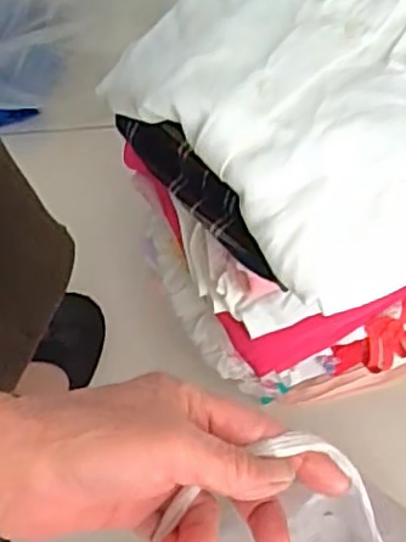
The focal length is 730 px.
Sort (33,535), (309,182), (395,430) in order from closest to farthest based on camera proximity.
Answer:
(33,535), (309,182), (395,430)

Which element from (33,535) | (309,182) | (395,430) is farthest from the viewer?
(395,430)

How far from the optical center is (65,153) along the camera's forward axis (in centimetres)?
78.4

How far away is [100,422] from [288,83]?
0.24 m

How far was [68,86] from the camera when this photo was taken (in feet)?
2.37

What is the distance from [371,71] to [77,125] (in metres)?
0.40

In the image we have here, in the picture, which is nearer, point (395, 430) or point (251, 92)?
point (251, 92)

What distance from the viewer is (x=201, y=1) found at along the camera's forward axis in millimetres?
464

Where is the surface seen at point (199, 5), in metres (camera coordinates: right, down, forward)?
(-0.002, -0.156, 0.462)

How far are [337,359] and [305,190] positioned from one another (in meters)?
0.28

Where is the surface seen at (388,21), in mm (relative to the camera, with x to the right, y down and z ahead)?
(108, -143, 453)

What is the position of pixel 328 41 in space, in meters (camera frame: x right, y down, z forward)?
(0.072, -0.128, 0.441)

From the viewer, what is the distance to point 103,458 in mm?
260

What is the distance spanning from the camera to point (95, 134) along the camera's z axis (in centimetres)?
77.8

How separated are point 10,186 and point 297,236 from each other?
177mm

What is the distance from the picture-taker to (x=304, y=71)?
428mm

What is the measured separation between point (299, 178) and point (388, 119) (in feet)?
0.20

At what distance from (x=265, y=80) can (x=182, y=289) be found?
18.7cm

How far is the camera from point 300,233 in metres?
0.40

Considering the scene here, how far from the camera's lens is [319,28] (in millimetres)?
446

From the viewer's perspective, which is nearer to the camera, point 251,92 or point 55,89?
point 251,92

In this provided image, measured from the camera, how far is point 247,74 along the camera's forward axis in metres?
0.43
